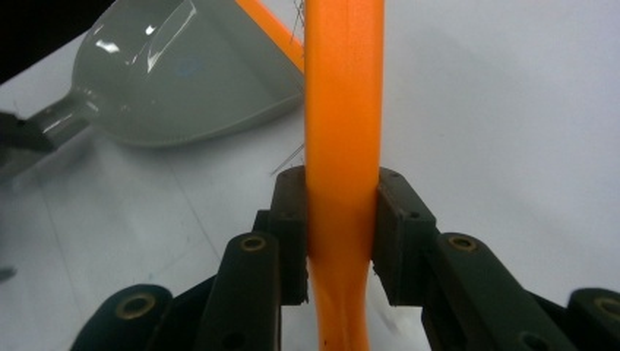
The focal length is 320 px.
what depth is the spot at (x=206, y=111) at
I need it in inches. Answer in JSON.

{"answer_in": 9.0}

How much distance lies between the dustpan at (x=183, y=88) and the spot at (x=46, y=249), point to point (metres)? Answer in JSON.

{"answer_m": 0.148}

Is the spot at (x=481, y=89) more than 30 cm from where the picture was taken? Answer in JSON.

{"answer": false}

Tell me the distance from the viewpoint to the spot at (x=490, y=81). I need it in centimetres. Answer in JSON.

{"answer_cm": 19.0}

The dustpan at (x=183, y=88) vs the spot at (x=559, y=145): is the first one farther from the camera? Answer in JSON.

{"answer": true}

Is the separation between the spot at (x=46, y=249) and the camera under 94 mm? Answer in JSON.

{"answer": false}

